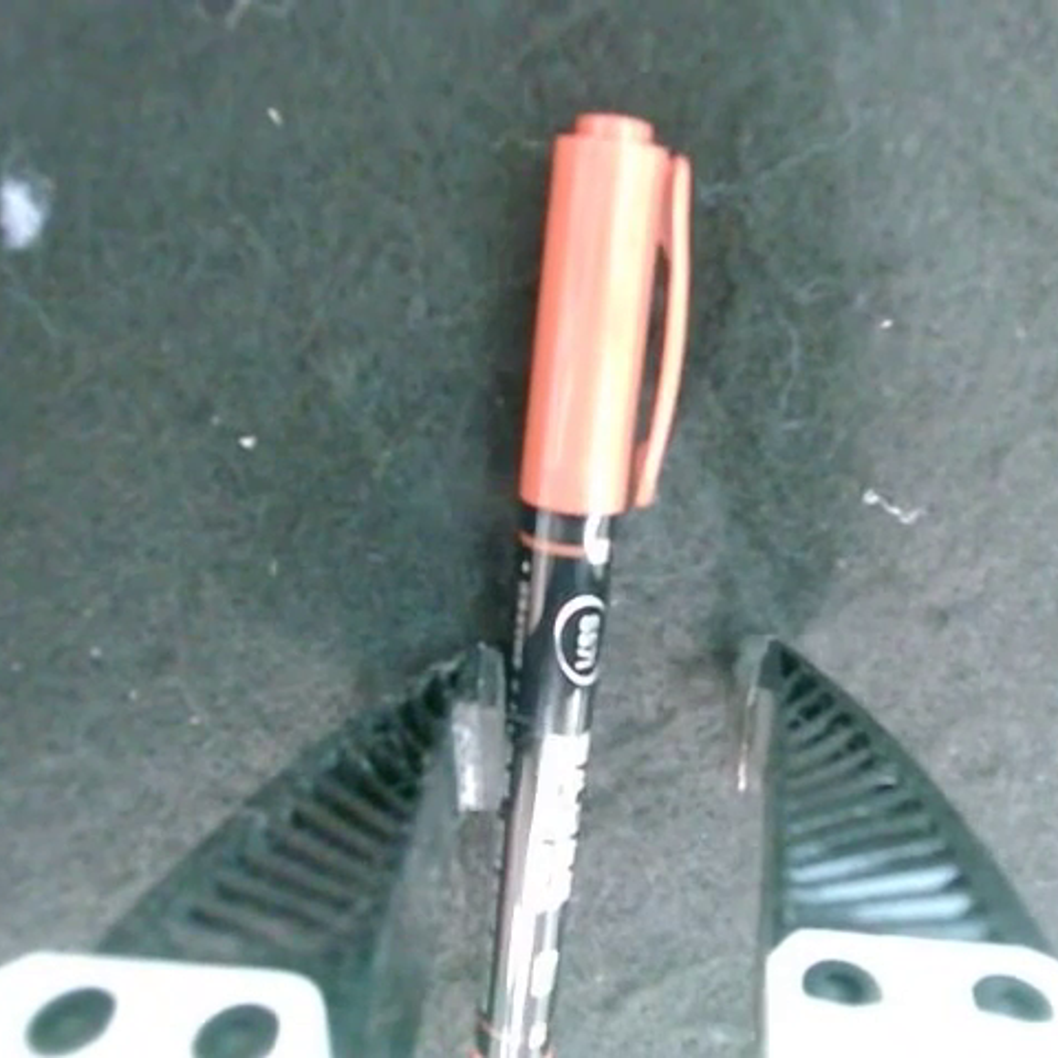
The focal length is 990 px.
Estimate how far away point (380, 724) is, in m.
0.109
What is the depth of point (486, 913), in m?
0.135
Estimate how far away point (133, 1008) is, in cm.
7.3
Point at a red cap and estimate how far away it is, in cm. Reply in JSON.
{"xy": [618, 197], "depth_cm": 10.6}
